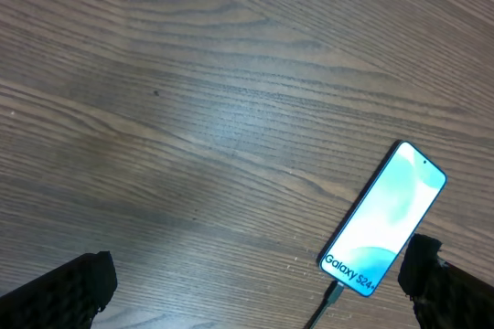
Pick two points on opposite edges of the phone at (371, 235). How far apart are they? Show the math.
Real size ≈ 15.5 cm
Opposite edges: (341, 281), (425, 155)
Size in the image = sqrt((425 - 341)^2 + (281 - 155)^2) = 151 px
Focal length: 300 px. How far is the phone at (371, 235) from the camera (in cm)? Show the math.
Depth = focal length * real size / size in the image = 300 * 15.5 / 151 = 30.8 cm
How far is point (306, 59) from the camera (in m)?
0.27
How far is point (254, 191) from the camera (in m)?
0.28
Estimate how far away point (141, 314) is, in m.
0.27
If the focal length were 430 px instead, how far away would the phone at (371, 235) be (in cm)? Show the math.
Depth = focal length * real size / size in the image = 430 * 15.5 / 151 = 44.1 cm
